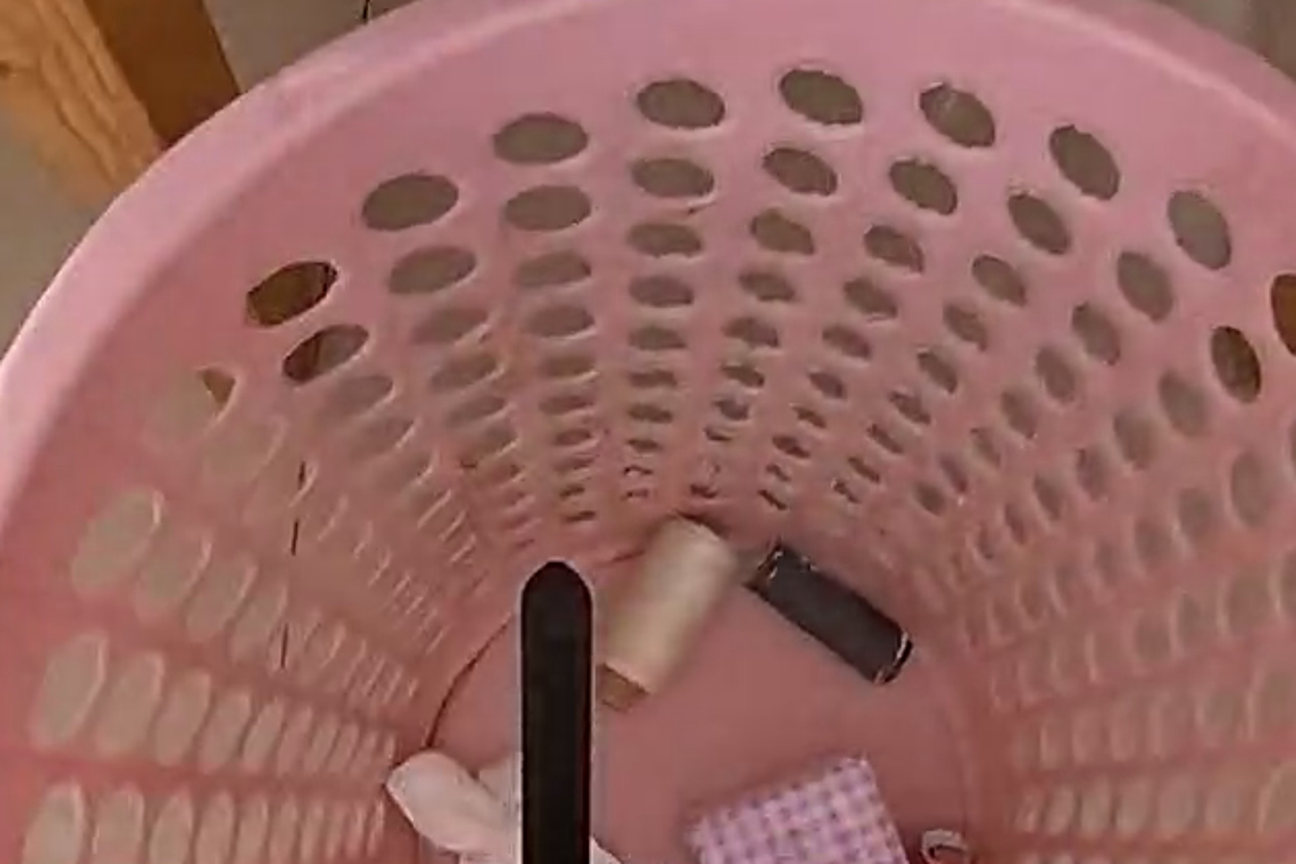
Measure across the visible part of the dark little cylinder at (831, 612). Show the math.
True span: about 5.0 cm
Endpoints: (762, 561), (904, 667)
Span in the image = sqrt((904 - 762)^2 + (667 - 561)^2) = 177 px
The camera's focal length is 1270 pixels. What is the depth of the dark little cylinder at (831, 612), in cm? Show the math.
Distance from the camera = focal length * true span / span in the image = 1270 * 5.0 / 177 = 35.9 cm
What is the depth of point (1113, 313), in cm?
20.3
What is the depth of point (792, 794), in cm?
32.7
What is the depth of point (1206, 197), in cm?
16.9
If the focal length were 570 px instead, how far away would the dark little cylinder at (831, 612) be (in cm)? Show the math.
Distance from the camera = focal length * true span / span in the image = 570 * 5.0 / 177 = 16.1 cm
